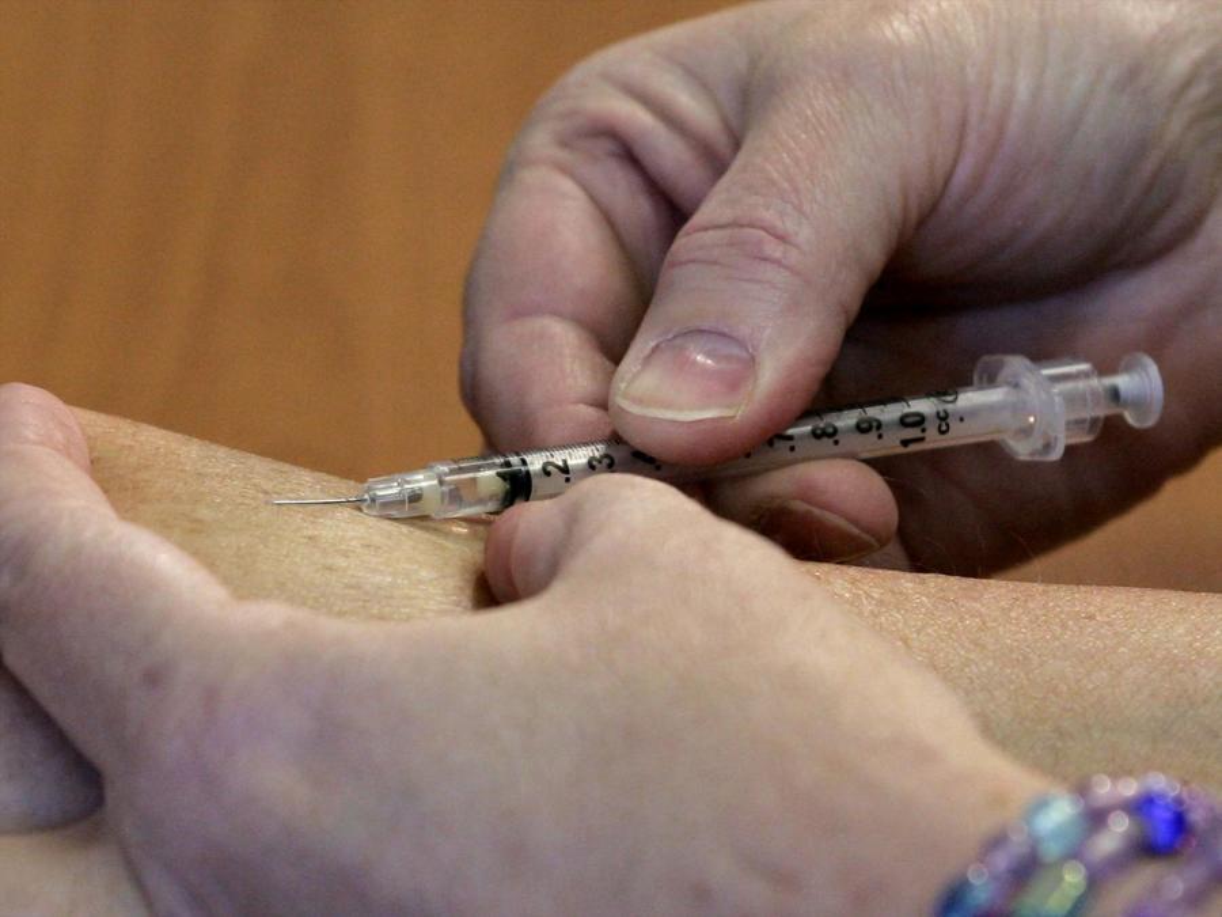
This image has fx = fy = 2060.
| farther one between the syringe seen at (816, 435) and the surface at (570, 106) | surface at (570, 106) |
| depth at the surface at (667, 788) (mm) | 168 |
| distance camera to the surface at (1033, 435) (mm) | 264 |
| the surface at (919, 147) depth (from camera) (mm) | 275 |
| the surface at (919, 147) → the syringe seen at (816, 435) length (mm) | 44 |
